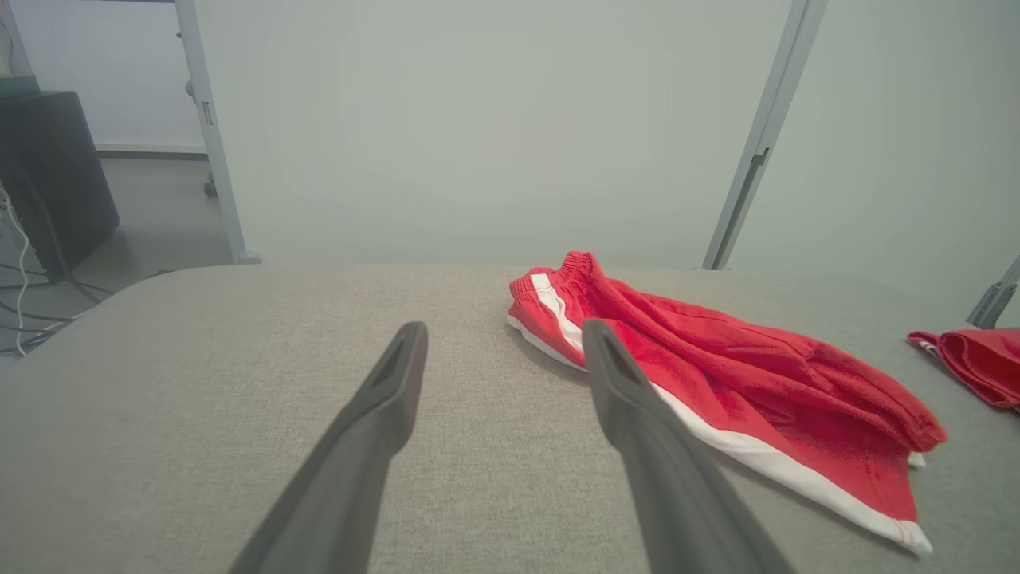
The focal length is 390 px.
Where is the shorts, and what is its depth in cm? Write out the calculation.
Position in the image: (718, 375)
Edges: (533, 269), (909, 469)
Apparent size = sqrt((909 - 533)^2 + (469 - 269)^2) = 426 px
Physical size: about 29.5 cm
Distance from the camera = focal length * physical size / apparent size = 390 * 29.5 / 426 = 27.0 cm
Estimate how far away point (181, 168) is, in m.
2.194
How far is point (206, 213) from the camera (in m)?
1.748
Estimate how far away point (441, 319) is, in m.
0.356
